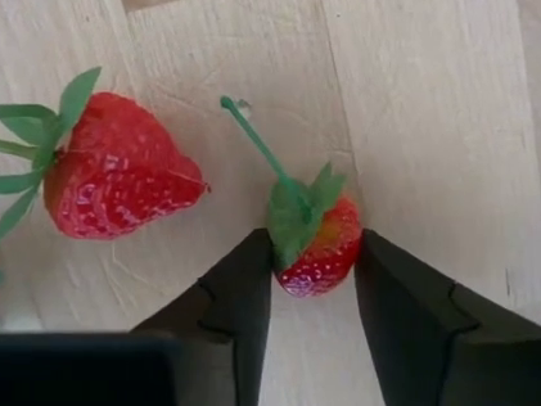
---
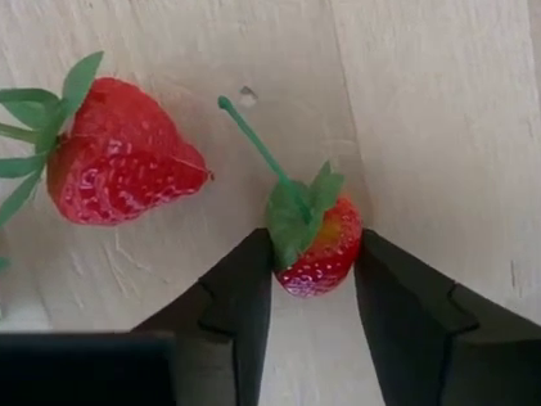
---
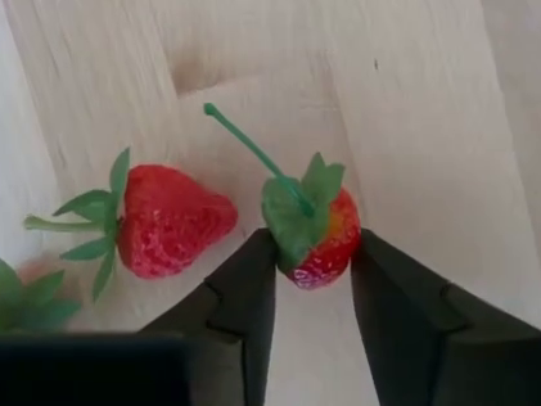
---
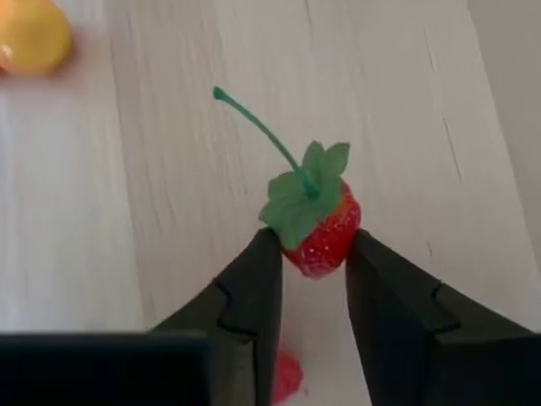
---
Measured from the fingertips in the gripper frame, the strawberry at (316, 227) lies 0.1cm to the left, 1.1cm up and 0.8cm back.
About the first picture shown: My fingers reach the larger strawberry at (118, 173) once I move 4.1cm to the left, 2.8cm up and 2.0cm back.
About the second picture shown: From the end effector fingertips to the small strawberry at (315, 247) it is 1.7cm.
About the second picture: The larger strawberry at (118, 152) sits 8.0cm from the camera.
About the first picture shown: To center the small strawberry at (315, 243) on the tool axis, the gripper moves 0.2cm to the left and 0.9cm up.
